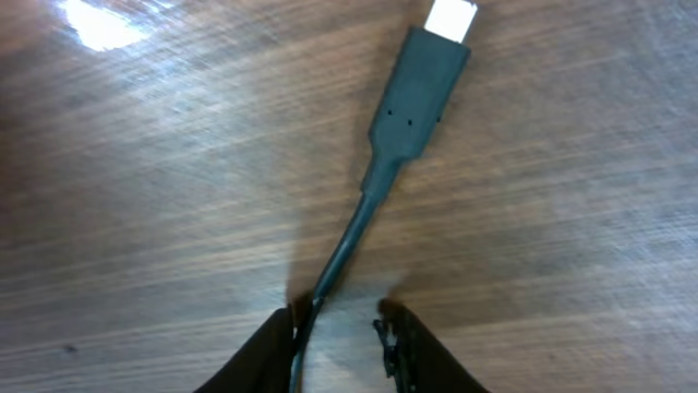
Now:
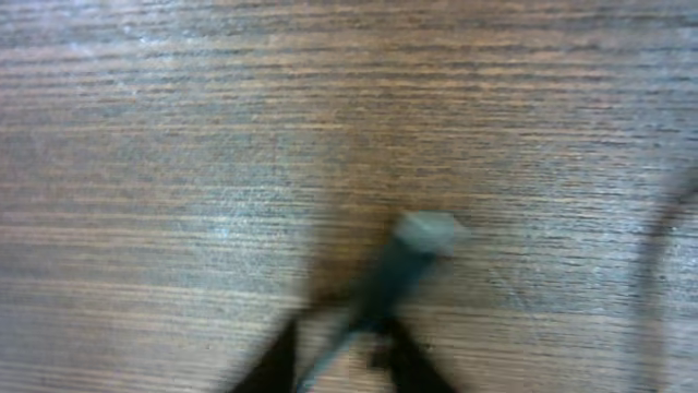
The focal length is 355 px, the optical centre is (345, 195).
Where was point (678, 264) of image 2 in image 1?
out of view
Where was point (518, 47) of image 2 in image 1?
out of view
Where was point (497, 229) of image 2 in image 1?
out of view
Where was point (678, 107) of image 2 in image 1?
out of view
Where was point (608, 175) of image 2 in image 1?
out of view
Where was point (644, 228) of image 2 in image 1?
out of view
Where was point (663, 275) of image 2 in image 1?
out of view
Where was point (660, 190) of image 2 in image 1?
out of view
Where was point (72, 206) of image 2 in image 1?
[298, 216]
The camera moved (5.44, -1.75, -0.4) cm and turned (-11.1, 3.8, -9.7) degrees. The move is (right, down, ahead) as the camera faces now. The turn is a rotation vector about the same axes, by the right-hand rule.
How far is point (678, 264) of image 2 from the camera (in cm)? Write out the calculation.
Match in image 1: out of view, so can't triangulate
Estimated depth ≈ 7.7 cm
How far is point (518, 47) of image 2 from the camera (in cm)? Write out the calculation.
Match in image 1: out of view, so can't triangulate
Estimated depth ≈ 6.0 cm
